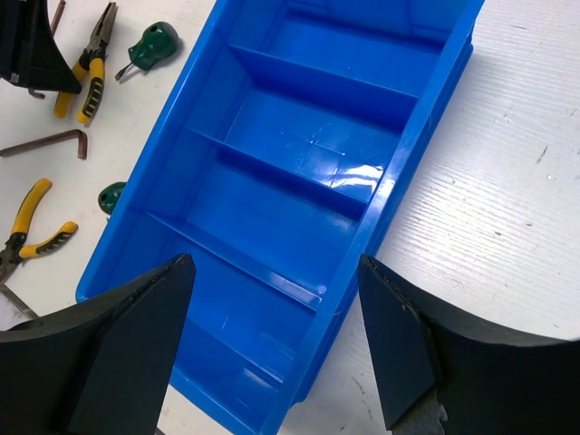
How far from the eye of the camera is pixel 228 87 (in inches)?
12.88

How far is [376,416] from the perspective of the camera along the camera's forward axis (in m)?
0.27

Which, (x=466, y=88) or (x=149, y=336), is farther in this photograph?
(x=466, y=88)

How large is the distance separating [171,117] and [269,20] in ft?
0.46

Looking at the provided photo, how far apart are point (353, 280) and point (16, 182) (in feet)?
1.59

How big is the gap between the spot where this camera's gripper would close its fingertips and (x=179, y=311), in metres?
0.04

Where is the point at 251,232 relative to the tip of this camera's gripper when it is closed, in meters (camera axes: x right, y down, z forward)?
(-0.030, -0.008, 0.184)

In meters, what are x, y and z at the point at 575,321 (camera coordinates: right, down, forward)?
(0.194, 0.067, 0.239)

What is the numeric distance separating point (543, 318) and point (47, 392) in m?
0.29

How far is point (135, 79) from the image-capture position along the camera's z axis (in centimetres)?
42.6

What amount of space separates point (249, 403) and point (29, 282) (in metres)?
0.35

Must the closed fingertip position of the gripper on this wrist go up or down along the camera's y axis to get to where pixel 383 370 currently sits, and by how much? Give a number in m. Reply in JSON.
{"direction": "down", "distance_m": 0.031}

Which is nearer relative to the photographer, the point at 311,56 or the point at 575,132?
the point at 575,132

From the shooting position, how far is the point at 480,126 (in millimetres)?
280

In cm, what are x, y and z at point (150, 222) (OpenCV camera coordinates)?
(-12.5, 0.0, 31.6)

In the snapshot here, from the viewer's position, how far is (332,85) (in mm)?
293

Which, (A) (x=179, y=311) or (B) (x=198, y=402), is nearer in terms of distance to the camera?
(A) (x=179, y=311)

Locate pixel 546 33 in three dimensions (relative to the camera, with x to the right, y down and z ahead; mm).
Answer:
(201, -149, 276)

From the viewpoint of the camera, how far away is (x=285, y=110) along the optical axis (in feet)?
1.12

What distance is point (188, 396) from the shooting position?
246 millimetres

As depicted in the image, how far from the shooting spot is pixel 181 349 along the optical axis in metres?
0.28

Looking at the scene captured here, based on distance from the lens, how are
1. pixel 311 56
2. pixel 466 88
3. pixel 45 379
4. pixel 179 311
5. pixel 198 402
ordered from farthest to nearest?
pixel 311 56
pixel 466 88
pixel 198 402
pixel 179 311
pixel 45 379

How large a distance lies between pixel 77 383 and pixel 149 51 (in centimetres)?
41.1

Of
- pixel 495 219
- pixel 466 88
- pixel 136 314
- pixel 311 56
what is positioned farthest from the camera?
pixel 311 56

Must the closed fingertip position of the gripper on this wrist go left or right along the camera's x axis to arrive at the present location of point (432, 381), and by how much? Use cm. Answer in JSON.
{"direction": "right", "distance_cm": 3.7}

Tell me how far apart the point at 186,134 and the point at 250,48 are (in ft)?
0.34

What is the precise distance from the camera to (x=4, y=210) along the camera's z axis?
470 mm
